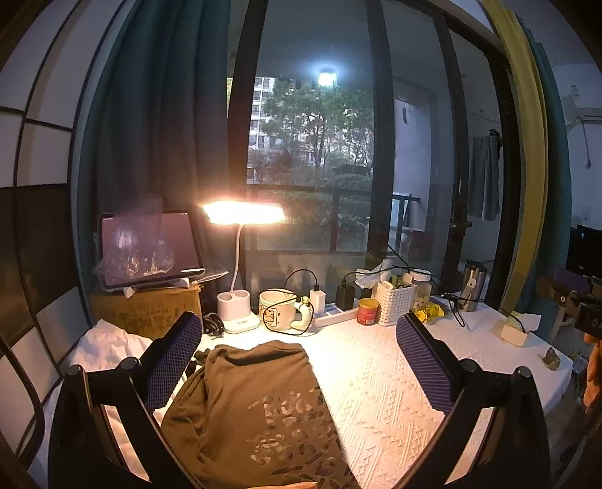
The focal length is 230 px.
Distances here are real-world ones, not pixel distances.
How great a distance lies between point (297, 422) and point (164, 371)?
0.981 feet

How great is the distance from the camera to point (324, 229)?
0.697 meters

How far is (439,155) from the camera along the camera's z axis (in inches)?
27.45

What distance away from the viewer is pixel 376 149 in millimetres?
664

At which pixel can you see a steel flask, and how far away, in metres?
(473, 286), 0.590 metres

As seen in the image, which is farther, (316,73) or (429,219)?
(429,219)

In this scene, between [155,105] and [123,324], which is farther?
[155,105]

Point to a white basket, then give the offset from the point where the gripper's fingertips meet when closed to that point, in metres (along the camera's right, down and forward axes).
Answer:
[395, 307], offset (0.264, 0.124, 0.453)

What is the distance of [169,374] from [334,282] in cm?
68.3

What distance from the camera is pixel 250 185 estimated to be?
61.8cm

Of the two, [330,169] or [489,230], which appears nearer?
[330,169]

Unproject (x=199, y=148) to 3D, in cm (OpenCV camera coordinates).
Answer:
(-22.6, -22.8, 45.3)

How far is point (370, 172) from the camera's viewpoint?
2.243 feet

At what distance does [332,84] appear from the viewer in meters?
0.586

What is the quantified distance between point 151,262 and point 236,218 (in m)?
0.184

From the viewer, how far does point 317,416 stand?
0.289m

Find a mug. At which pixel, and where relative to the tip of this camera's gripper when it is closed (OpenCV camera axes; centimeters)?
(277, 309), offset (-5.4, 11.1, 41.8)

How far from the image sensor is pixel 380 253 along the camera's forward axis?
0.740 meters

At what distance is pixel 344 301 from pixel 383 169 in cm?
43.0

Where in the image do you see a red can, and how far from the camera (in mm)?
(368, 311), 594 mm

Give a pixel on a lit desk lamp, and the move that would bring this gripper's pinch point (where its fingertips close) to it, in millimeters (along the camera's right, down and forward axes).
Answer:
(243, 214), offset (-107, -100, 302)

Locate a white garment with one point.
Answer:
(109, 348)

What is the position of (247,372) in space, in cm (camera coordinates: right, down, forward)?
(-9.6, 22.6, 37.4)
